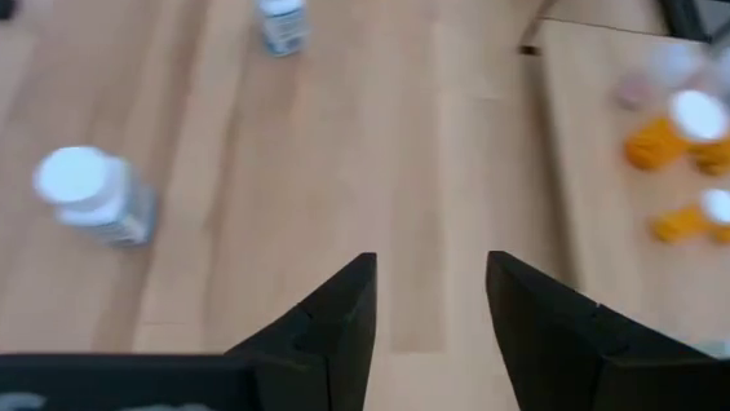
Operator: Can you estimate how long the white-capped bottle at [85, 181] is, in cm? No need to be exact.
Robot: I'd guess 9 centimeters.
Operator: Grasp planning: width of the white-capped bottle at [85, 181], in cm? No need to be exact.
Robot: Close to 5 centimeters.
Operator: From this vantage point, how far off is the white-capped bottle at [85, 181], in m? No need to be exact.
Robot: The white-capped bottle at [85, 181] sits about 0.26 meters away.
